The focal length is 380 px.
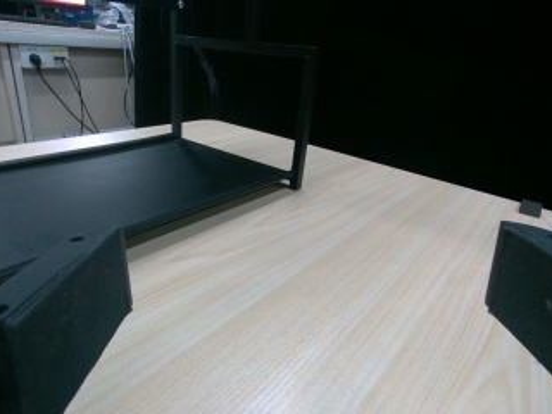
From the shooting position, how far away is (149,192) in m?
0.330

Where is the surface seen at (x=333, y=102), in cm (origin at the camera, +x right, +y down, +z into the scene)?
(18.6, -33.7, 120.9)

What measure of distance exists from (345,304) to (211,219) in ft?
0.455

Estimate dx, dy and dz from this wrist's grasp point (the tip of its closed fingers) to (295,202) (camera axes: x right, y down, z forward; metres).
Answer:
(0.008, -0.012, 0.239)

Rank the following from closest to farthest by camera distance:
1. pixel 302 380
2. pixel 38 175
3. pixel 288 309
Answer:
pixel 302 380 → pixel 288 309 → pixel 38 175

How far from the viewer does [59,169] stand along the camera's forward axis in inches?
14.24

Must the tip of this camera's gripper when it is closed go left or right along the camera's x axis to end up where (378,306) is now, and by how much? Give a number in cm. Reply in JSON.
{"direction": "right", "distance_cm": 5.0}

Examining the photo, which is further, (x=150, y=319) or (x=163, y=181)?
(x=163, y=181)

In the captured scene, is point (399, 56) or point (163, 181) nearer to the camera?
point (163, 181)

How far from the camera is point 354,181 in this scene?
1.388 ft

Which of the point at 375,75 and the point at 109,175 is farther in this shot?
the point at 375,75

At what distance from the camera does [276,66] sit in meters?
1.299

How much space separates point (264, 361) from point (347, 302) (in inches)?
2.70

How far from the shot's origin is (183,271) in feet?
0.761

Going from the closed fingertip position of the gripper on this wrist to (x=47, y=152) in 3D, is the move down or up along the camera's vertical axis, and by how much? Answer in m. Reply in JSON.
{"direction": "up", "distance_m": 0.070}

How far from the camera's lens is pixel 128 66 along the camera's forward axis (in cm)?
166.8

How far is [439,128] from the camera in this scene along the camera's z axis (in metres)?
1.038

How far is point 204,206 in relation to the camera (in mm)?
302

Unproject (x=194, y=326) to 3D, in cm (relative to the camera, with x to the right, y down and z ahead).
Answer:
(-4.1, 6.0, 18.8)

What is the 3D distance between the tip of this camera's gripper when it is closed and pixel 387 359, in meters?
0.106

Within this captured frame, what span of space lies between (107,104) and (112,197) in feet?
5.073

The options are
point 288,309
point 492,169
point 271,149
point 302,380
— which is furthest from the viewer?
point 492,169

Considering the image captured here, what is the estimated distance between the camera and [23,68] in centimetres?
137.4

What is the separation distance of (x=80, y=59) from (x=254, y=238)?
159.5 centimetres

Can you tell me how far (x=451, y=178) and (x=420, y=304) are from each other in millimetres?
921

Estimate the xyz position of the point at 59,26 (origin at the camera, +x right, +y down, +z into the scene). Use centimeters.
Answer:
(-89.0, -74.1, 153.3)

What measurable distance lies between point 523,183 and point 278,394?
1.006 meters
